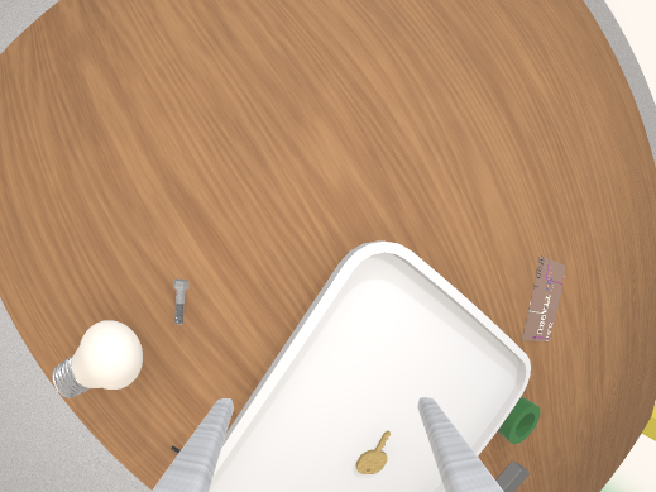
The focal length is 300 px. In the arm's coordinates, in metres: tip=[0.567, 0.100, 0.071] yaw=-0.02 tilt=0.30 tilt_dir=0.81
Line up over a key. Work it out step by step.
Key: at (373, 458)
Going straight down, the gripper lands at: (292, 322)
Error right in the image ≈ 0.062 m
Error up in the image ≈ -0.128 m
Image right, in the arm's axes = (cos(yaw), sin(yaw)) = (cos(-0.02), sin(-0.02)) = (1.000, -0.020)
Image up, in the arm's axes = (-sin(yaw), cos(yaw)) = (0.020, 1.000)
Move = error right × image right + error up × image up = 0.062 × (1.000, -0.020) + (-0.128) × (0.020, 1.000) = (0.059, -0.129) m
New position = tip + move = (0.567, 0.100) + (0.059, -0.129) = (0.626, -0.029) m
Distance to move = √(0.059² + (-0.129)²) = 0.142 m
Lined up before the move (within 0.02 m)? 0.142 ≥ 0.02, so no
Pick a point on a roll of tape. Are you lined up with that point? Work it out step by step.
Roll of tape: at (523, 425)
Going straight down, the gripper lands at: (292, 322)
Error right in the image ≈ 0.253 m
Error up in the image ≈ -0.148 m
Image right, in the arm's axes = (cos(yaw), sin(yaw)) = (cos(-0.02), sin(-0.02)) = (1.000, -0.020)
Image up, in the arm's axes = (-sin(yaw), cos(yaw)) = (0.020, 1.000)
Move = error right × image right + error up × image up = 0.253 × (1.000, -0.020) + (-0.148) × (0.020, 1.000) = (0.250, -0.153) m
New position = tip + move = (0.567, 0.100) + (0.250, -0.153) = (0.817, -0.053) m
Distance to move = √(0.250² + (-0.153)²) = 0.293 m
Lined up (within 0.02 m)? 0.293 ≥ 0.02, so no
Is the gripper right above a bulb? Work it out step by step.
Bulb: at (100, 361)
Going straight down, the gripper lands at: (292, 322)
Error right in the image ≈ -0.119 m
Error up in the image ≈ -0.007 m
Image right, in the arm's axes = (cos(yaw), sin(yaw)) = (cos(-0.02), sin(-0.02)) = (1.000, -0.020)
Image up, in the arm's axes = (-sin(yaw), cos(yaw)) = (0.020, 1.000)
Move = error right × image right + error up × image up = -0.119 × (1.000, -0.020) + (-0.007) × (0.020, 1.000) = (-0.119, -0.005) m
New position = tip + move = (0.567, 0.100) + (-0.119, -0.005) = (0.448, 0.095) m
Distance to move = √((-0.119)² + (-0.005)²) = 0.119 m
Lined up (within 0.02 m)? 0.119 ≥ 0.02, so no
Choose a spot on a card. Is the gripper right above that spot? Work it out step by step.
Card: at (544, 300)
Going straight down, the gripper lands at: (292, 322)
Error right in the image ≈ 0.251 m
Error up in the image ≈ 0.000 m
Image right, in the arm's axes = (cos(yaw), sin(yaw)) = (cos(-0.02), sin(-0.02)) = (1.000, -0.020)
Image up, in the arm's axes = (-sin(yaw), cos(yaw)) = (0.020, 1.000)
Move = error right × image right + error up × image up = 0.251 × (1.000, -0.020) + 0.000 × (0.020, 1.000) = (0.251, -0.005) m
New position = tip + move = (0.567, 0.100) + (0.251, -0.005) = (0.818, 0.095) m
Distance to move = √(0.251² + (-0.005)²) = 0.251 m
Lined up (within 0.02 m)? 0.251 ≥ 0.02, so no
